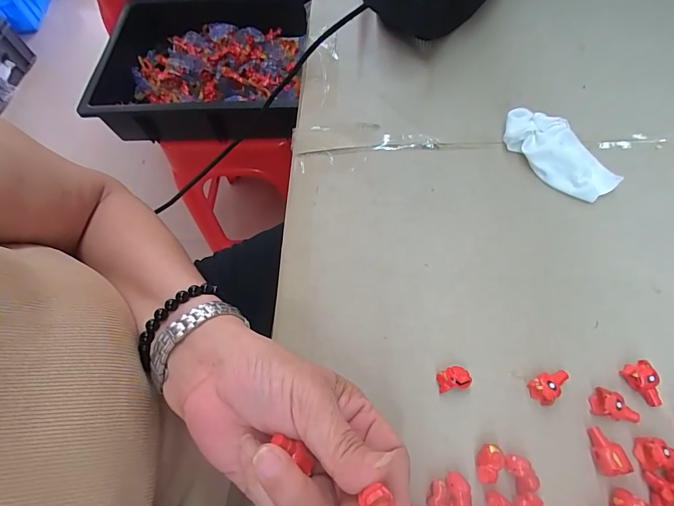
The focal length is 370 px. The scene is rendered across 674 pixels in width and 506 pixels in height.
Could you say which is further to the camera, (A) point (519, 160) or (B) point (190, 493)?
(A) point (519, 160)

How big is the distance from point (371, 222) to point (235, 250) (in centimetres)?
25.1

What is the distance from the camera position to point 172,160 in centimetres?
72.6

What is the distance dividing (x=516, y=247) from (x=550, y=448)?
13.5 centimetres

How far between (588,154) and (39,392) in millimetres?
396

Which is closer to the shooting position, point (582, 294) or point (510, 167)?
point (582, 294)

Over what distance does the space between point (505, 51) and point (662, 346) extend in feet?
0.961

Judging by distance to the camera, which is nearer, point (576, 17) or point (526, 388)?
point (526, 388)

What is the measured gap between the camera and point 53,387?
189 mm

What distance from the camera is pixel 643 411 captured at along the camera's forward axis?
227mm

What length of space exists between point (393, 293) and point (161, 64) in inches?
29.33

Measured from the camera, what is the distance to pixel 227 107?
0.605m

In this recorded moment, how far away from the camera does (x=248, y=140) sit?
2.239 ft

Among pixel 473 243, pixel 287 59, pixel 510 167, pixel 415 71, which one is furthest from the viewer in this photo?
pixel 287 59

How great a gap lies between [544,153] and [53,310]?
34.5 cm

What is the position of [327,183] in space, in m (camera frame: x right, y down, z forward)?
(-0.008, -0.060, 0.328)

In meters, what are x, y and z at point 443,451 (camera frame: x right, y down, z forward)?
(0.066, 0.122, 0.227)

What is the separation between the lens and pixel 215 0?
2.513ft

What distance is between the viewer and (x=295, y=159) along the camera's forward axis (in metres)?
0.344

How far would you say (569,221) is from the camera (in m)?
0.283

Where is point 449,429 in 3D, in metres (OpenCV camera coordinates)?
(0.071, 0.111, 0.233)

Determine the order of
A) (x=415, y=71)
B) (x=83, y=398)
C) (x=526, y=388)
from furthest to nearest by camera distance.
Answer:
1. (x=415, y=71)
2. (x=526, y=388)
3. (x=83, y=398)

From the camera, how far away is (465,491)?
0.688 ft
